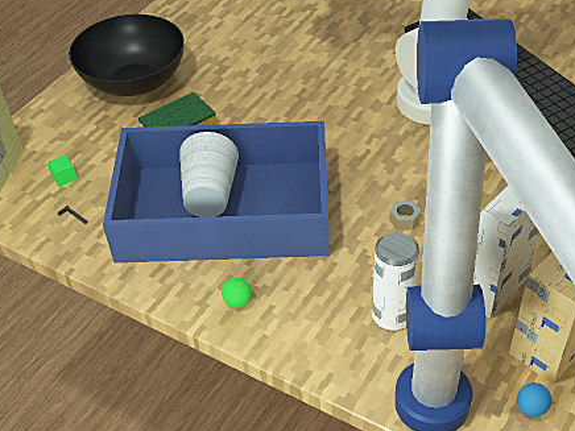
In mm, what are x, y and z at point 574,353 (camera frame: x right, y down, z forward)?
(348, 168, 1041)

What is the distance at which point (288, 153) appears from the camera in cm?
132.7

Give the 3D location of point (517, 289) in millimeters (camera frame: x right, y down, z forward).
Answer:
(306, 98, 1148)

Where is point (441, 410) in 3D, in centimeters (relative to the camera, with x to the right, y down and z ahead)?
(17.7, 22.4, 98.4)

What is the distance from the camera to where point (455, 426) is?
39.03 inches

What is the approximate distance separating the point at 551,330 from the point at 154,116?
2.348ft

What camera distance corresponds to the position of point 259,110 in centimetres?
143.9

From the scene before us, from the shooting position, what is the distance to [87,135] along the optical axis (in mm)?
1415

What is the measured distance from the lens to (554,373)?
102.7 centimetres

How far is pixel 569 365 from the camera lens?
1054 millimetres

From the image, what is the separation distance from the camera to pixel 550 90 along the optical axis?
1416 mm

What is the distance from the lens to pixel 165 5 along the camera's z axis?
166.9 cm

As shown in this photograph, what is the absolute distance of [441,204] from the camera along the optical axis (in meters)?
0.807
